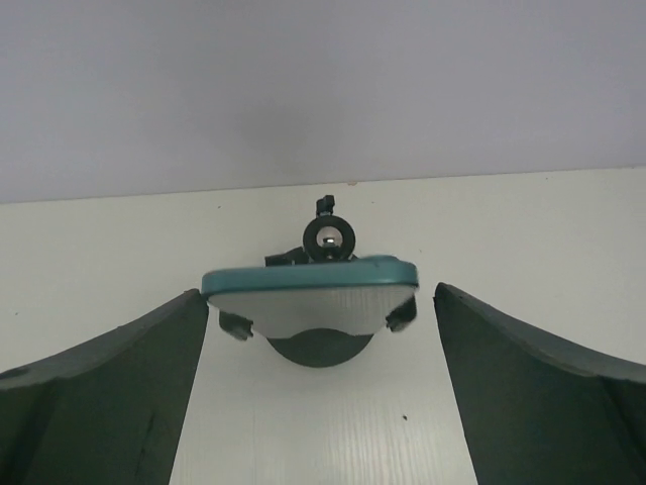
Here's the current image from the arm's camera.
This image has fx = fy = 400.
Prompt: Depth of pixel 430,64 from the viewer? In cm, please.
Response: 27.2 cm.

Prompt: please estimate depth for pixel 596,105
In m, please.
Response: 0.328 m.

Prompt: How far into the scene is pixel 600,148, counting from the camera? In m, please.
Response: 0.390 m.

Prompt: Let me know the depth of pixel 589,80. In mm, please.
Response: 300 mm.

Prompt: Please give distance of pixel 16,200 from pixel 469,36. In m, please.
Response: 0.433 m.

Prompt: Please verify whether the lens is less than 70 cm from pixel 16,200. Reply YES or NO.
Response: YES.

